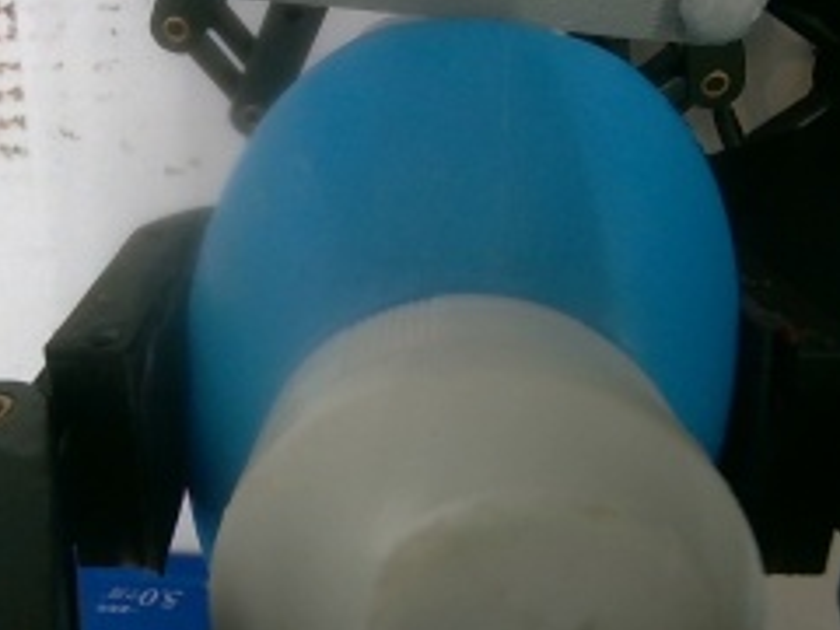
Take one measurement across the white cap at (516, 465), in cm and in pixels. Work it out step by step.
Real span ≈ 3.3 cm
Opposite edges: (250, 465), (712, 465)
Span in the image = 712 − 250 = 462 px
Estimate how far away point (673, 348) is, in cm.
7.5
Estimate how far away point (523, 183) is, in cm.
7.4
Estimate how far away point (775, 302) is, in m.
0.08
